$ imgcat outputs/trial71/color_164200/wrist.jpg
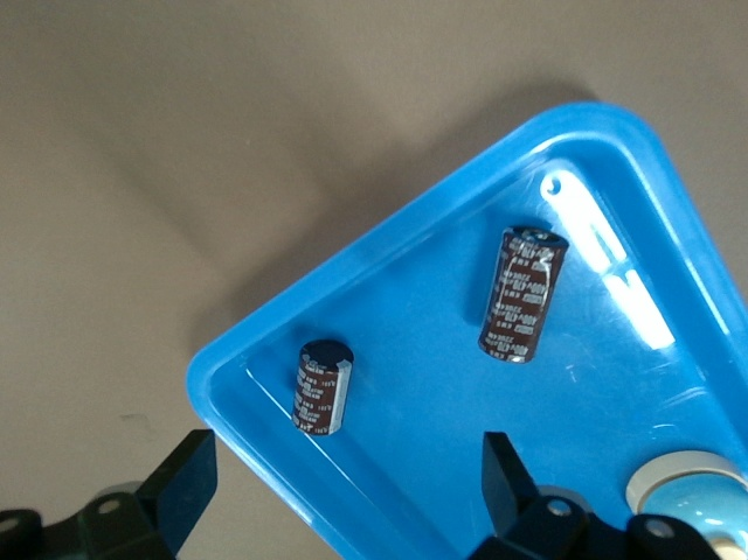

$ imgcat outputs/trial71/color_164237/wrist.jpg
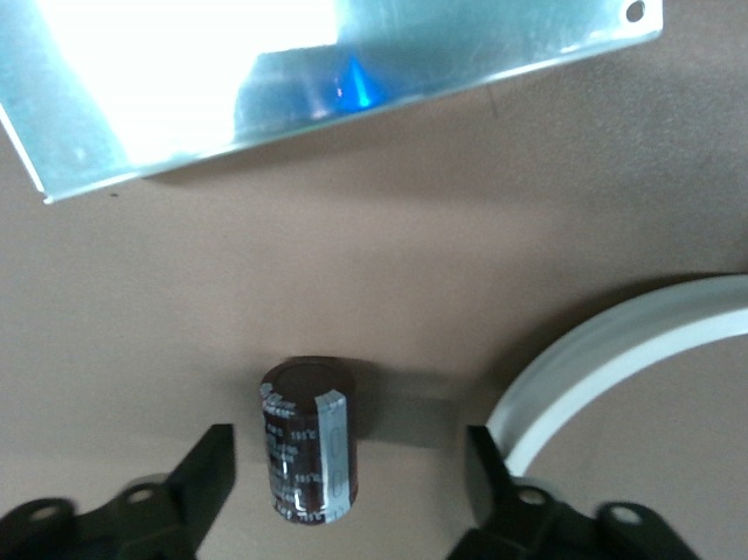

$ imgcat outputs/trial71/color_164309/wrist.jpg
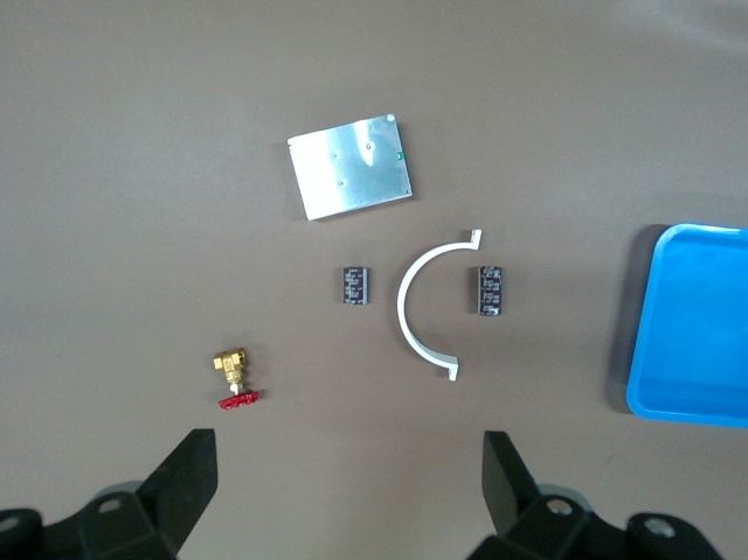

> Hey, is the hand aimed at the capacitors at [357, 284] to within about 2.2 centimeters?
no
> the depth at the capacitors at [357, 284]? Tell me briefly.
Maybe 57.2 centimeters.
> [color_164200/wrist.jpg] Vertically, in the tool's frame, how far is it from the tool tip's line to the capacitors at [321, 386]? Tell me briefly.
0.3 centimeters up.
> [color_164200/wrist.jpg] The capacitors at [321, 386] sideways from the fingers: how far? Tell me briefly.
Roughly 1.9 centimeters to the left.
